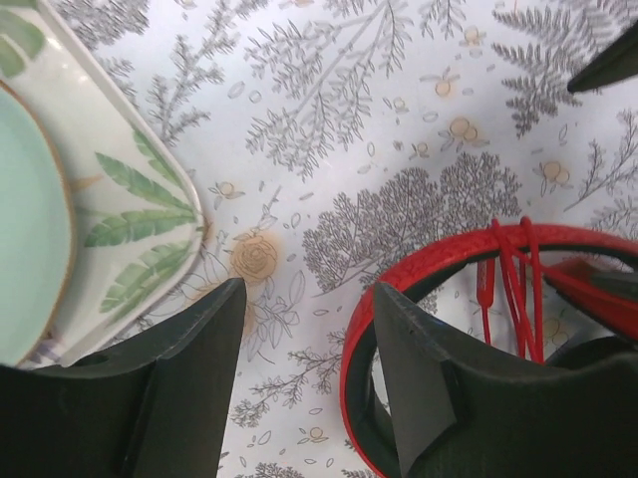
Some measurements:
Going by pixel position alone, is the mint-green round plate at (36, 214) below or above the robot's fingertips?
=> In the 2D image, the mint-green round plate at (36, 214) is above the robot's fingertips.
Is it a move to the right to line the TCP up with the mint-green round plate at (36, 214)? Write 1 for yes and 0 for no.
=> 0
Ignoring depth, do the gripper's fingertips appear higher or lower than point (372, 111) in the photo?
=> The gripper's fingertips are lower in the photo.
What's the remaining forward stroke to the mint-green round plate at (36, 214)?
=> Looks like 62 millimetres.
